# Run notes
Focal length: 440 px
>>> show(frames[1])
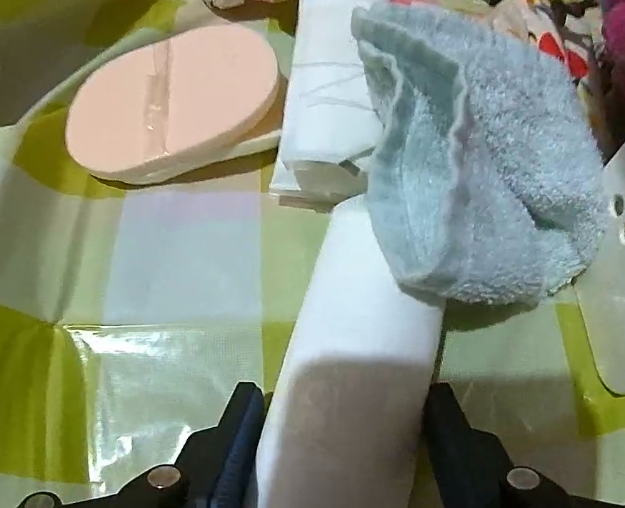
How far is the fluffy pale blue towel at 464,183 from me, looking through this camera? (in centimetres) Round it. 11cm
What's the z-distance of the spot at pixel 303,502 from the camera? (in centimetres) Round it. 9cm
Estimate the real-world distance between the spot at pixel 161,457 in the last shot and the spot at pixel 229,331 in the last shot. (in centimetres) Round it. 5cm
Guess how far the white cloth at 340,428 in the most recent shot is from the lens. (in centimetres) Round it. 10cm
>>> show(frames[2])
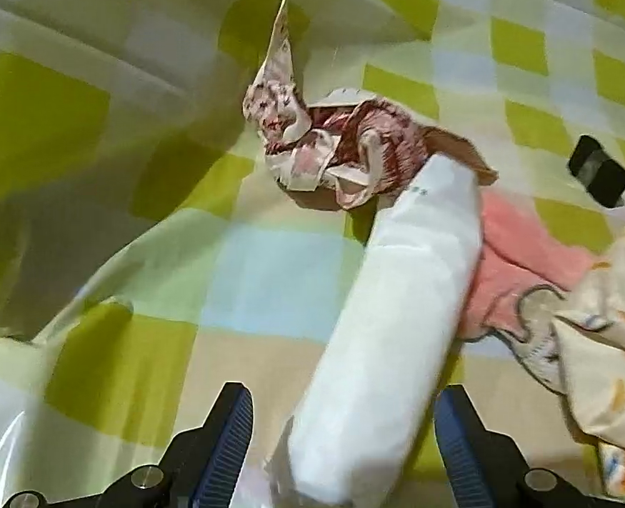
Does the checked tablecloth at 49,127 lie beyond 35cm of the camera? no
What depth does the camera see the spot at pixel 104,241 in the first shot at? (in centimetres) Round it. 15cm
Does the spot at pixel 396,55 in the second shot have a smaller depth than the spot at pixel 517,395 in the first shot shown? no
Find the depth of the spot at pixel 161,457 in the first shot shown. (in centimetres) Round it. 12cm
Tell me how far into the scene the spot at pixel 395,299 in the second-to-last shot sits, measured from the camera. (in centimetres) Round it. 12cm
